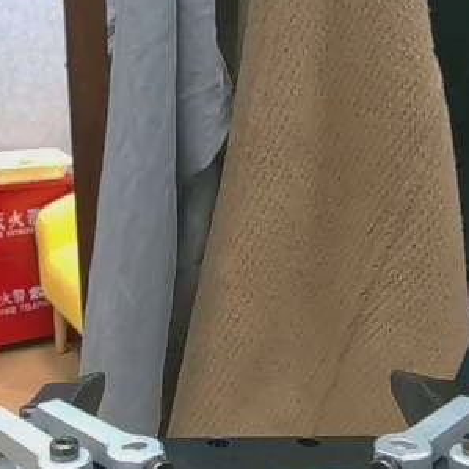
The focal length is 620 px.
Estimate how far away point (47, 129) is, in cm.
212.3
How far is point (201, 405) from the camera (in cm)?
32.4
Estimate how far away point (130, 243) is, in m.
0.299
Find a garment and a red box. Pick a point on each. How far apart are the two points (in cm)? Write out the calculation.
Garment: at (168, 116), depth ≈ 30.1 cm
Red box: at (11, 312), depth ≈ 199.1 cm
Offset across the image ≈ 70.1 cm
Depth offset = 199.1 - 30.1 = 169.0 cm
Total distance = sqrt(offset across the image^2 + depth offset^2) = sqrt(70.1^2 + 169.0^2) = 183.0 cm
